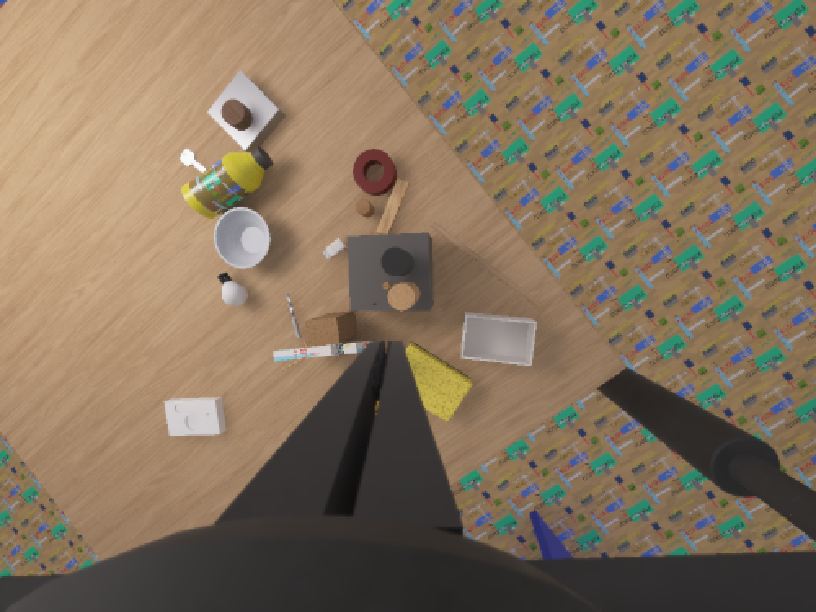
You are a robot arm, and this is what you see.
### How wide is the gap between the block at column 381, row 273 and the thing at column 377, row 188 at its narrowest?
approximately 7 cm

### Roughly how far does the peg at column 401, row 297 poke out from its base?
approximately 6 cm

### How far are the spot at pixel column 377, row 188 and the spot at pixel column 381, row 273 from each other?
approximately 14 cm

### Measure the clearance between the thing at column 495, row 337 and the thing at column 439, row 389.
approximately 3 cm

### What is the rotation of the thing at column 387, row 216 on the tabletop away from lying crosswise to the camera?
approximately 67°

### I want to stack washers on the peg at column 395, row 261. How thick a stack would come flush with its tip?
approximately 5 cm

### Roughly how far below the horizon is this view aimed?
approximately 80°

